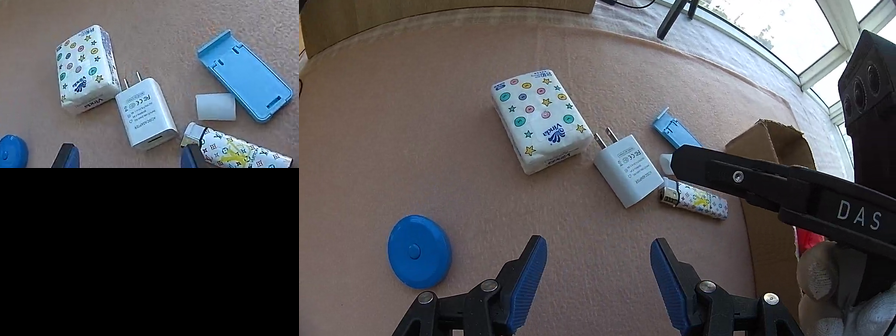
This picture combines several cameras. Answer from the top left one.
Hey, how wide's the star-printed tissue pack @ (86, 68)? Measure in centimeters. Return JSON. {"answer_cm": 5.7}
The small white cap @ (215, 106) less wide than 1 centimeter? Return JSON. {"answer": false}
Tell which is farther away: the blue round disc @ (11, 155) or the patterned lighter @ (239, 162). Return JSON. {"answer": "blue round disc"}
